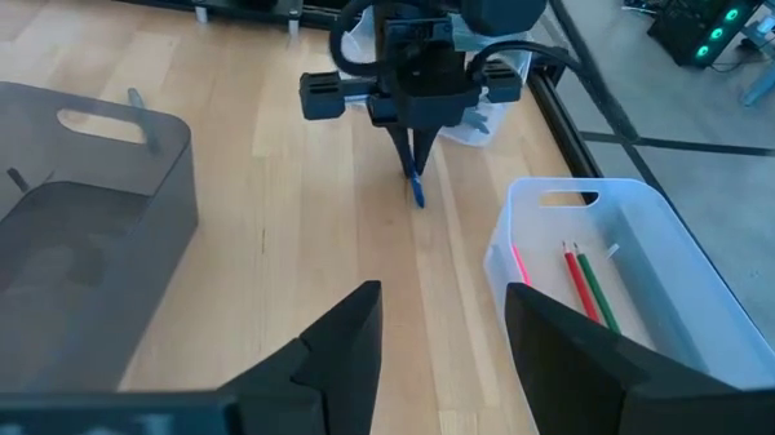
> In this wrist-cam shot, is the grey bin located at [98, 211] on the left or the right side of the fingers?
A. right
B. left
B
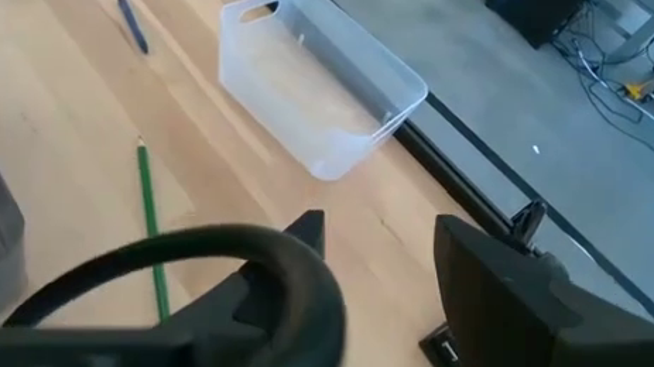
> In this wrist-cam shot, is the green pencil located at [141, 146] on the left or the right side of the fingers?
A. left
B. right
A
